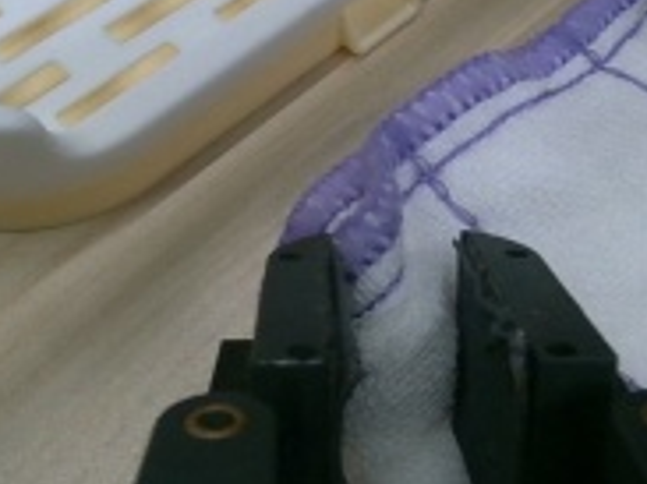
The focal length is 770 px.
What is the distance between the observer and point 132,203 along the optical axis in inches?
4.90

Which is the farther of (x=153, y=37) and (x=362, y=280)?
(x=153, y=37)

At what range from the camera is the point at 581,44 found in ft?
0.42

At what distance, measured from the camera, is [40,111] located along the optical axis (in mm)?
115

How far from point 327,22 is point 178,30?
0.03 m

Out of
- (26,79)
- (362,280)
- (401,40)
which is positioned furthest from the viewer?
(401,40)

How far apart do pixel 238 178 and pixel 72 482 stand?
0.05 metres

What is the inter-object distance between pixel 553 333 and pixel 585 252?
3.5 centimetres

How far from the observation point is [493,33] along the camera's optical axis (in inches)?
5.78

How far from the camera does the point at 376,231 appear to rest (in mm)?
101

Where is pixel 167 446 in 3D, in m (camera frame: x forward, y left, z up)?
(0.063, 0.013, -0.017)

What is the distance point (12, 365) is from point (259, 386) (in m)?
0.06

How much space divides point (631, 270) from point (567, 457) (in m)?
0.04

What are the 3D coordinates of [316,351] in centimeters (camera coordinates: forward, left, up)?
(7.2, 0.1, -1.0)

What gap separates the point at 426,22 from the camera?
0.15 metres

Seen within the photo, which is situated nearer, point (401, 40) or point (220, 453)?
point (220, 453)

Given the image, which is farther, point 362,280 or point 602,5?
point 602,5

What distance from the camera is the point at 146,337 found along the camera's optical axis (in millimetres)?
114

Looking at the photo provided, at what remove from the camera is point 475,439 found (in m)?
0.09

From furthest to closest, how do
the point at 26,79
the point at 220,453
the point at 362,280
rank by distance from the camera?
the point at 26,79 → the point at 362,280 → the point at 220,453

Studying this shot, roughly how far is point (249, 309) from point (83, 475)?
3.3 cm

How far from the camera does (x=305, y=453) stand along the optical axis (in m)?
0.07

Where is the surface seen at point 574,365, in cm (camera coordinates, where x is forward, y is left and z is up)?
(7.0, -2.3, -1.1)
